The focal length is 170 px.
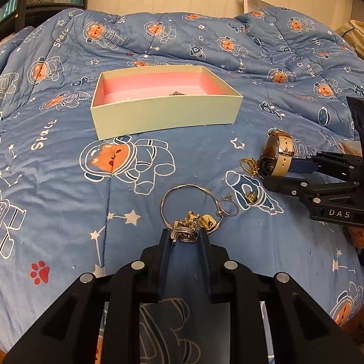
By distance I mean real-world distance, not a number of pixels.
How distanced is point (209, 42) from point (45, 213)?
0.64 metres

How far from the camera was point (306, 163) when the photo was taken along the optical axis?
174 mm

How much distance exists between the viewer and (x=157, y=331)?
2.99 inches

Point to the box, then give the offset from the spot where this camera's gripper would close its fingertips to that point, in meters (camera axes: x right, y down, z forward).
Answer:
(163, 112), offset (-0.025, -0.125, 0.068)

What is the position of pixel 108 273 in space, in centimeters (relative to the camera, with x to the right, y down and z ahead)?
(-5.2, 6.3, 10.0)

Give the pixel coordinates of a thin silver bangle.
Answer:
(186, 196)

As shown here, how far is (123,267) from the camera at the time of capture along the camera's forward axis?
7.4cm

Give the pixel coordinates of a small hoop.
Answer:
(228, 209)

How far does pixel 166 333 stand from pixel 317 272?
0.471 feet

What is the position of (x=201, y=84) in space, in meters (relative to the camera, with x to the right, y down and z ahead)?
(0.039, -0.201, 0.310)

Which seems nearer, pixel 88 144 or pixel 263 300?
pixel 263 300

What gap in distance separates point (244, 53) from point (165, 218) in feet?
2.12

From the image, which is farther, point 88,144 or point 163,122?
point 163,122

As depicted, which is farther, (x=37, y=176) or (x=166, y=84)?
(x=166, y=84)

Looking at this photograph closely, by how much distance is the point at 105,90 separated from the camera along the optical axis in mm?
268

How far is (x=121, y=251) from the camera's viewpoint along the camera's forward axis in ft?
0.37

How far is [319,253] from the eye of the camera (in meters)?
0.12

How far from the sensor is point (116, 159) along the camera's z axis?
175 mm

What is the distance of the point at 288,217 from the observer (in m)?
0.15

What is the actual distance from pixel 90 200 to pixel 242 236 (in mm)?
134

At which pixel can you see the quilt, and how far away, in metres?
(46,173), 0.147 metres
